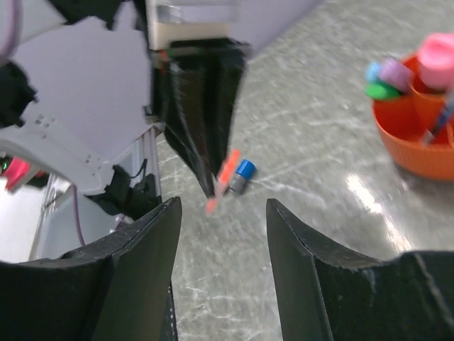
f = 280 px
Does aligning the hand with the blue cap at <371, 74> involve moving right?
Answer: Yes.
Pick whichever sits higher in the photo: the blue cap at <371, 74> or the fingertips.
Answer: The blue cap at <371, 74>.
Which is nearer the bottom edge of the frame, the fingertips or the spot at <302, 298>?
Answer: The spot at <302, 298>.
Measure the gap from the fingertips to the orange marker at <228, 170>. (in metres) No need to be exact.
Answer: 0.10 m.
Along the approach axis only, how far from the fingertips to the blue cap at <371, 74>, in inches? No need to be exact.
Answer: 9 in.
